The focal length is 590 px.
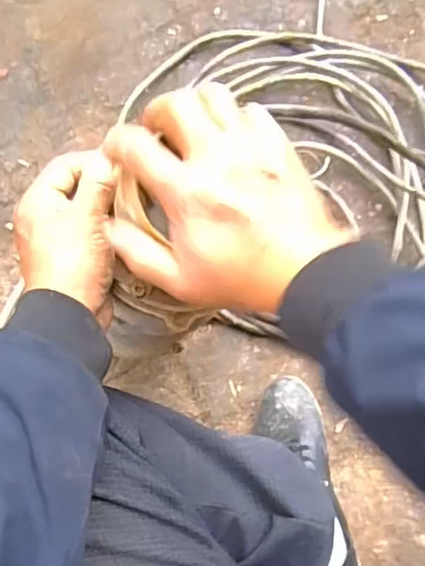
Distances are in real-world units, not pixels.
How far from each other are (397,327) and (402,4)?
31.04 inches

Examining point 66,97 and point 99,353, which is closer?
point 99,353

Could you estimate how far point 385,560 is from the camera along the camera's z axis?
68.9cm

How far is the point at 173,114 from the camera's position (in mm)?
373

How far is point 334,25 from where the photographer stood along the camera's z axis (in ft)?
3.043

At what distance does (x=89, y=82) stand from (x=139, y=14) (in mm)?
127

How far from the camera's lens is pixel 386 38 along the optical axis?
91.7 cm

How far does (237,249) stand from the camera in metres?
0.354

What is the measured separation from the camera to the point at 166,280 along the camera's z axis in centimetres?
37.0

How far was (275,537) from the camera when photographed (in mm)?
538

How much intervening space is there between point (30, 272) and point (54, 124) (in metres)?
0.552

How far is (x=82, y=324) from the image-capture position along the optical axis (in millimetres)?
382

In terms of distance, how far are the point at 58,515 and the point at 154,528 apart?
5.09 inches

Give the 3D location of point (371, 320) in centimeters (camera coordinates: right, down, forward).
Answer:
(7.8, 2.0, 29.2)

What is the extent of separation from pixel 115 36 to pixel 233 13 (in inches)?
6.88

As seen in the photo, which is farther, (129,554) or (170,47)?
(170,47)

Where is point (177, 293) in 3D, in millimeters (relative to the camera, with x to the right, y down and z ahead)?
(-22, 9, 371)

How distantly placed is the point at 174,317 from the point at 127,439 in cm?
9.9

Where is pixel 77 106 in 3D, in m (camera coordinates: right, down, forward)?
(-0.198, -0.246, 0.902)

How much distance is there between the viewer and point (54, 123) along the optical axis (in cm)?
89.5

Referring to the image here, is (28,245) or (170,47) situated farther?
(170,47)
